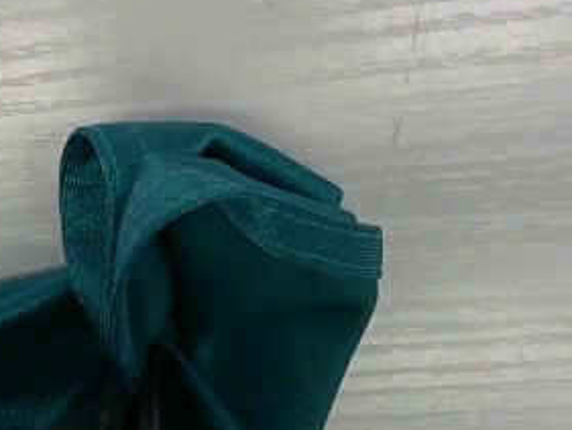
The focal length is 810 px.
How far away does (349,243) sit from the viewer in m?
0.15

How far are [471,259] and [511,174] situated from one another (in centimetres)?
1.7

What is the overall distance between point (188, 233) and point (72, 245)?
0.02 m

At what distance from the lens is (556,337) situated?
0.16 meters

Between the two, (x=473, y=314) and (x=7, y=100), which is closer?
(x=7, y=100)

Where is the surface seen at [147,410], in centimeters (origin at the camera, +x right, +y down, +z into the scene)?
(-1.9, 2.7, 10.9)

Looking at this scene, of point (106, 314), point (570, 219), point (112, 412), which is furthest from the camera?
point (570, 219)

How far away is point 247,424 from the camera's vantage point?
15.1 centimetres

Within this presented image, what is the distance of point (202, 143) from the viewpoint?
0.14 m

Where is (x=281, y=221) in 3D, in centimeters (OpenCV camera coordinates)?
(-0.1, 0.1, 13.7)

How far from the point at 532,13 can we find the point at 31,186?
0.09m

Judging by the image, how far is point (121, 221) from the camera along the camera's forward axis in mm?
134

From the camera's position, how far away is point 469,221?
0.16m

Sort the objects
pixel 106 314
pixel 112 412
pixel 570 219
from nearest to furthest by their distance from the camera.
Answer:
pixel 112 412
pixel 106 314
pixel 570 219

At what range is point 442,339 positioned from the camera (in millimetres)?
159

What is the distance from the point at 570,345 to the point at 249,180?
73mm

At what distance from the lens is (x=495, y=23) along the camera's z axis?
0.492 feet

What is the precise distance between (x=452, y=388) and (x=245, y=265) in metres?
0.05

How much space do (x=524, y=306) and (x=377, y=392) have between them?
32 mm

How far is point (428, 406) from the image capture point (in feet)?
0.53

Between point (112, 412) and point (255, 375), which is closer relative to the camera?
point (112, 412)

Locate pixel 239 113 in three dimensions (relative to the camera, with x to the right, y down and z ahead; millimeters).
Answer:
(-9, -18, 146)
